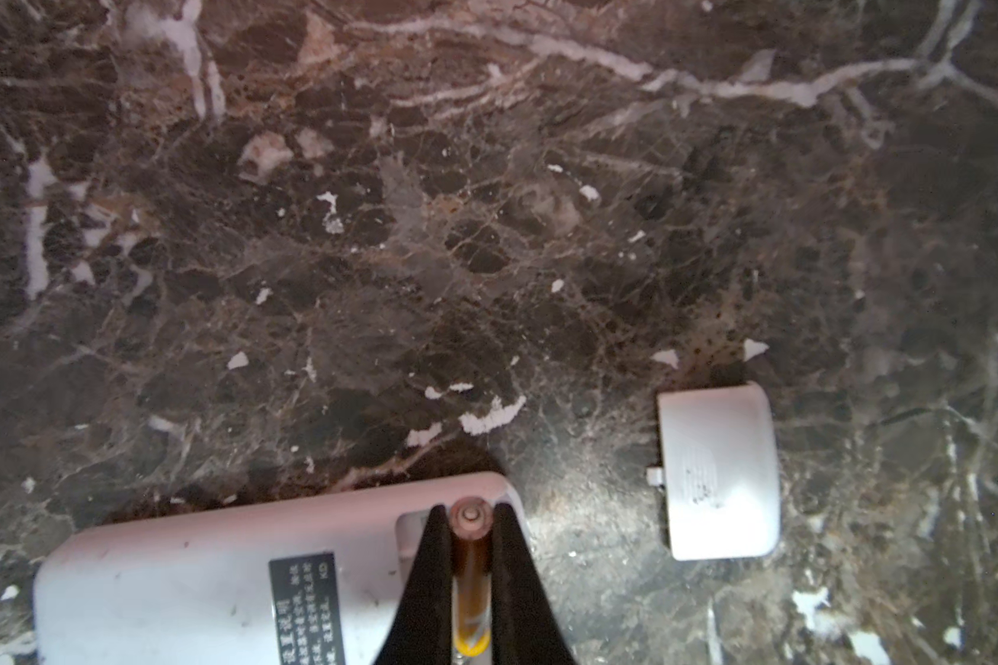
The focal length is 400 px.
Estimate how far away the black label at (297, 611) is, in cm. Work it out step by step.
True size: about 1.7 cm
Edge pixels: (274, 614), (338, 608)
Apparent size = sqrt((338 - 274)^2 + (614 - 608)^2) = 64 px
Depth = focal length * true size / apparent size = 400 * 1.7 / 64 = 10.6 cm
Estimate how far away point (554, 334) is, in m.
0.125
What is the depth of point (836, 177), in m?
0.128
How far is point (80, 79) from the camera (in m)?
0.120
